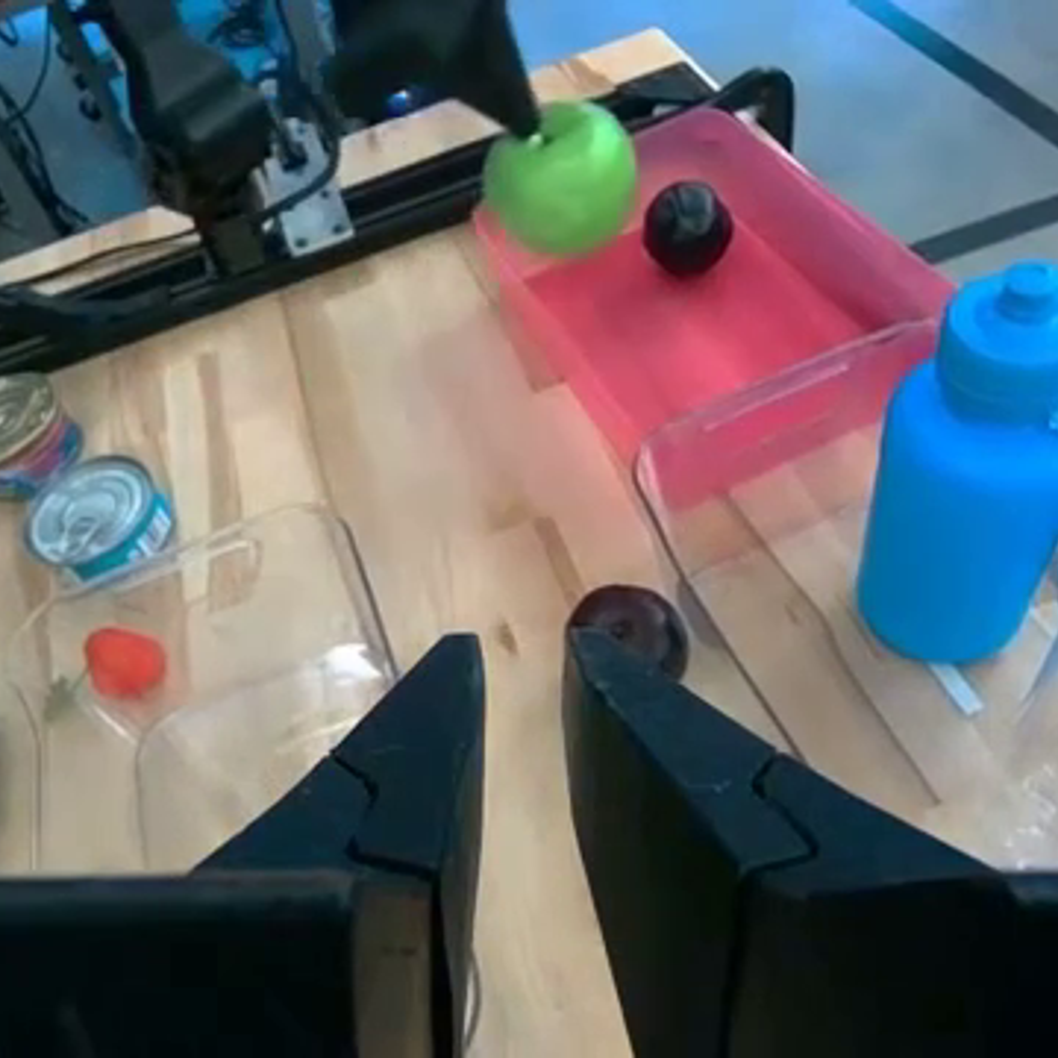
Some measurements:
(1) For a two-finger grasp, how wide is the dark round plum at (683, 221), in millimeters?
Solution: Around 59 millimeters across.
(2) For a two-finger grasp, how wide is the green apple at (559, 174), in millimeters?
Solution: Around 80 millimeters across.
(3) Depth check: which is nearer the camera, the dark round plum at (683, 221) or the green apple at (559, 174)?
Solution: That's the green apple.
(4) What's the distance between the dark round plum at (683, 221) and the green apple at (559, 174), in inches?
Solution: approx 6.1 inches
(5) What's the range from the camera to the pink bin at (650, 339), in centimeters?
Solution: Maybe 61.5 centimeters.
